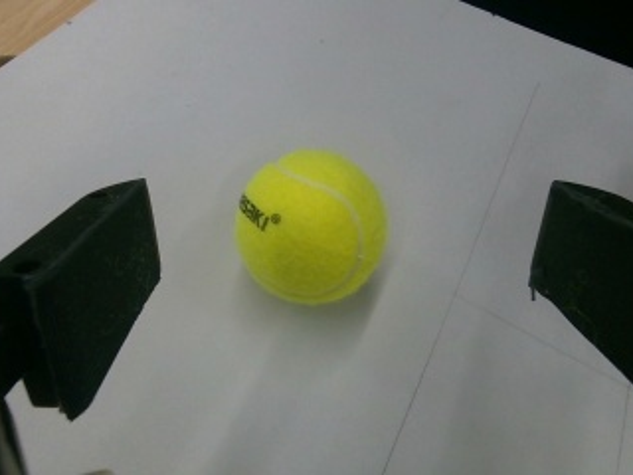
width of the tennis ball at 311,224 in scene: 62 mm.
